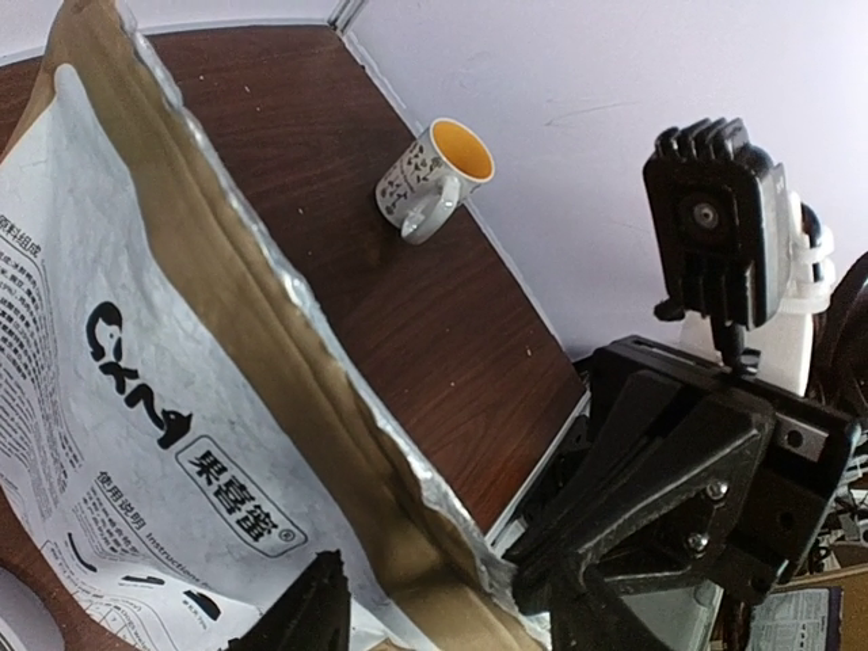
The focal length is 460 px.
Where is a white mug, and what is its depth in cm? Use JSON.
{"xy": [417, 210], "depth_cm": 48.3}
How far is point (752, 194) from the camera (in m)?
0.089
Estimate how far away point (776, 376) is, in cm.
12.8
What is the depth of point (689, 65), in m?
0.432
